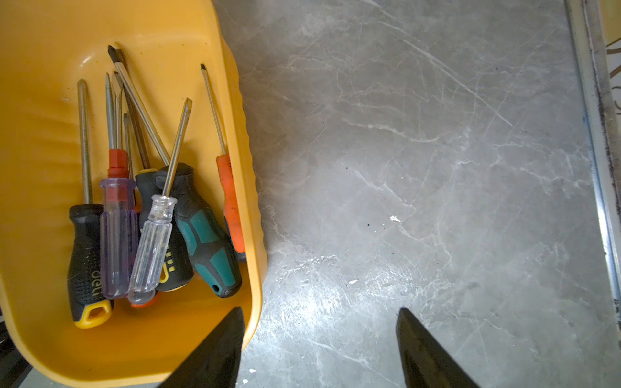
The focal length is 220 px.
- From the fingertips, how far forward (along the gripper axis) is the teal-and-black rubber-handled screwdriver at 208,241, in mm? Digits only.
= 76
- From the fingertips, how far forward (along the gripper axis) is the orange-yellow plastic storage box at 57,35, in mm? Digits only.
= 145
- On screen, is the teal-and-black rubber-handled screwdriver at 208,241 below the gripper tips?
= no
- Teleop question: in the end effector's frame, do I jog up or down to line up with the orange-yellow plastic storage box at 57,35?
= up
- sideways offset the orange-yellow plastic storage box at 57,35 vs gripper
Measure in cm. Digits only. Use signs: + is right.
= -20.8
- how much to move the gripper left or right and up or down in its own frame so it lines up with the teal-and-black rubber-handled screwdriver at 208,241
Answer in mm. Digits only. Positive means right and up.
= -85, -20
